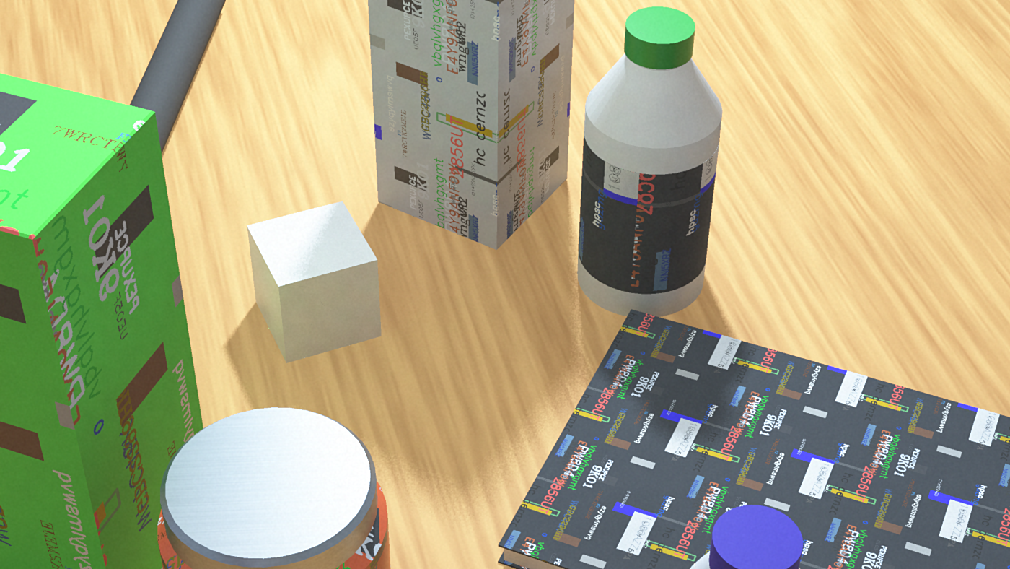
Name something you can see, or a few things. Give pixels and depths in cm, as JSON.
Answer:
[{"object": "bottle", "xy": [648, 171], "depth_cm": 74.2}]

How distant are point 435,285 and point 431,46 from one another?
115 millimetres

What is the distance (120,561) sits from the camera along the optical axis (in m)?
0.632

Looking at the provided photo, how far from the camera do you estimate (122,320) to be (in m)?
0.587

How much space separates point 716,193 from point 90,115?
1.279ft

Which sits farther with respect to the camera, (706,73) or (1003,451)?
(706,73)

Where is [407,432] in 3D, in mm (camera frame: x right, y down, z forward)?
(-42, 64, 740)

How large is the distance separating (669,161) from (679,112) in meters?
0.022

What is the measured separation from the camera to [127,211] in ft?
1.875

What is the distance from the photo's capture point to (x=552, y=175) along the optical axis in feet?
2.823

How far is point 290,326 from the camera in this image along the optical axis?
29.88 inches

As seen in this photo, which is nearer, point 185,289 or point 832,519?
point 832,519

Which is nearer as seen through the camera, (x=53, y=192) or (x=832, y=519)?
(x=53, y=192)

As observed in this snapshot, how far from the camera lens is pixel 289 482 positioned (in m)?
0.561

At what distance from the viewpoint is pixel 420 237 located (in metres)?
0.842

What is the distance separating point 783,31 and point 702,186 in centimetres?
26.3

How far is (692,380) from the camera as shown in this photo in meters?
0.750

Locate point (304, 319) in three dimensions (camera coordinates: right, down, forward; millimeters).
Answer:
(-90, 16, 760)
